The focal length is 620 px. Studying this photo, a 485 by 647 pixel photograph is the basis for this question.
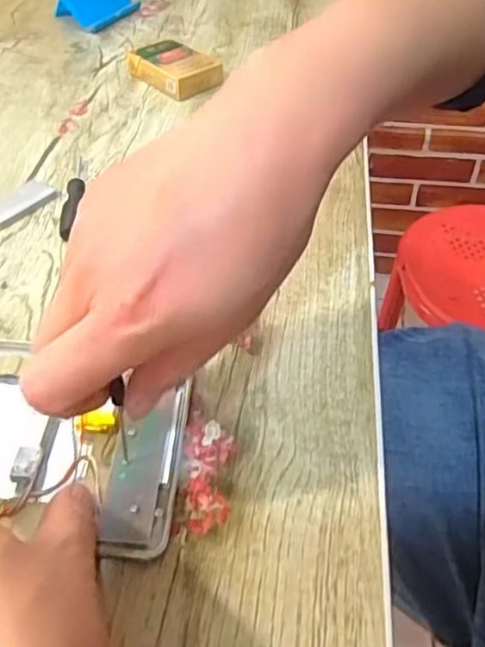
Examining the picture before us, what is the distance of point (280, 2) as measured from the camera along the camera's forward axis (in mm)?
736

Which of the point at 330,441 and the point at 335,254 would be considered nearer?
the point at 330,441

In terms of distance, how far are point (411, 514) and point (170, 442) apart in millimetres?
219

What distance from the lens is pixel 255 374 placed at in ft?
1.15

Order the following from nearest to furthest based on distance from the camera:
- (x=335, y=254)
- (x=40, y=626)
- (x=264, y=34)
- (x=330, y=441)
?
(x=40, y=626) → (x=330, y=441) → (x=335, y=254) → (x=264, y=34)

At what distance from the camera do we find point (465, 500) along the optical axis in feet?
1.48

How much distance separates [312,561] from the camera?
0.946ft

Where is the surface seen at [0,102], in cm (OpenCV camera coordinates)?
(-23.4, -21.2, 55.8)

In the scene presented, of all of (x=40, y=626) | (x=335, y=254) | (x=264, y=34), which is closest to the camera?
(x=40, y=626)

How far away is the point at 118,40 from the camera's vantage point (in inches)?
26.20

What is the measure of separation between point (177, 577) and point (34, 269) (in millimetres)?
214

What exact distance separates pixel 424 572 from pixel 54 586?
1.080 ft

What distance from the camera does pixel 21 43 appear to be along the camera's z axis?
2.140ft

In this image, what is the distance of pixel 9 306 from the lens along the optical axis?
0.39m

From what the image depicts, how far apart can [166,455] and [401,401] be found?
212 millimetres

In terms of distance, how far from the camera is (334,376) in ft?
1.15

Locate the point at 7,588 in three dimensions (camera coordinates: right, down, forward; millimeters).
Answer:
(-68, 73, 198)

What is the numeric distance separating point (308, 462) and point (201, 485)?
0.170ft

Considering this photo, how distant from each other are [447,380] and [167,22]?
527 millimetres

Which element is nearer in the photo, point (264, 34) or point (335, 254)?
point (335, 254)

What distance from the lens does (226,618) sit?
275 mm

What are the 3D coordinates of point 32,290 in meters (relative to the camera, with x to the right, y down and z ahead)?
(-0.133, -0.023, 0.393)
